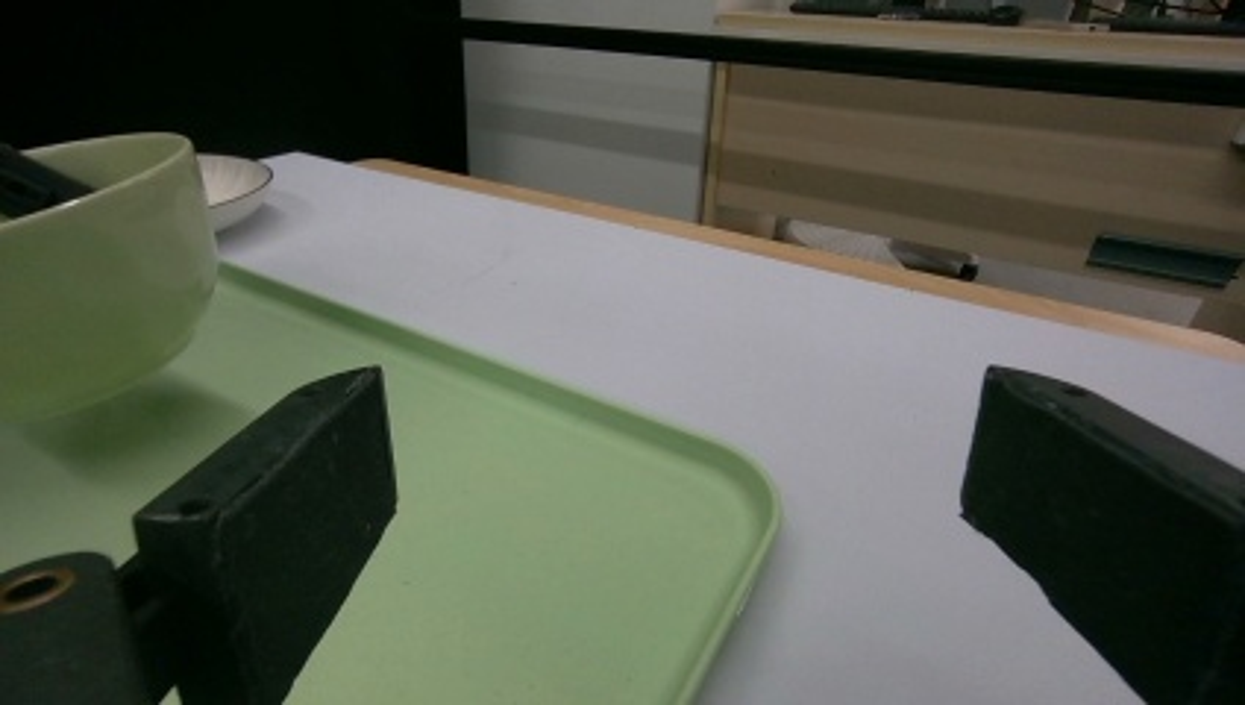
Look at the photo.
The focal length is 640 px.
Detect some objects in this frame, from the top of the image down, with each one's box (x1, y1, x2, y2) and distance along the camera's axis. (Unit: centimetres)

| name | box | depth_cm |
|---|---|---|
| light green bowl | [0, 132, 217, 420] | 18.0 |
| white plate | [197, 153, 273, 232] | 49.0 |
| green tray | [0, 267, 781, 705] | 20.4 |

